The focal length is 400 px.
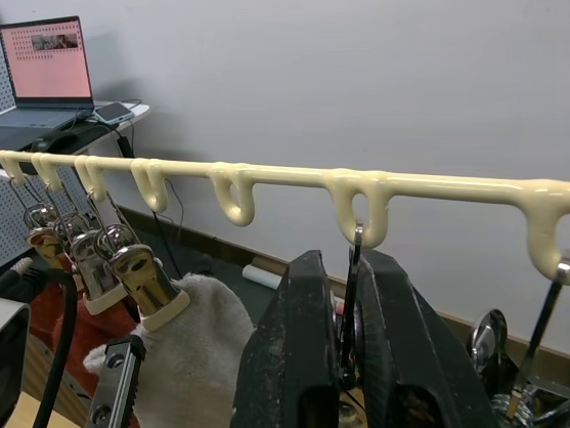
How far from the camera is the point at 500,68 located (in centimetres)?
67.9

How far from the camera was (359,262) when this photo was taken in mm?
88

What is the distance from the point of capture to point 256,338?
0.068m

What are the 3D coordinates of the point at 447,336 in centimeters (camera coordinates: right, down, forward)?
(2.8, 2.1, 6.6)

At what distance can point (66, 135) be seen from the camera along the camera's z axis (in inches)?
38.74

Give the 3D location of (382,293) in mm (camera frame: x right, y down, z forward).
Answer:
(18, 15, 75)

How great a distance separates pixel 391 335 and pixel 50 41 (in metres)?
1.390

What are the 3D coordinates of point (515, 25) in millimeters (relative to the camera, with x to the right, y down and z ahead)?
(377, -309, 636)

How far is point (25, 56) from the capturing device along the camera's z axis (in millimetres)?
1229

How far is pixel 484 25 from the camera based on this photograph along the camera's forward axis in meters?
0.658

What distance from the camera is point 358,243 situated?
0.300 feet

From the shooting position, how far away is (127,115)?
1057 mm

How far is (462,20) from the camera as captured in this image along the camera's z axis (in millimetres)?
673
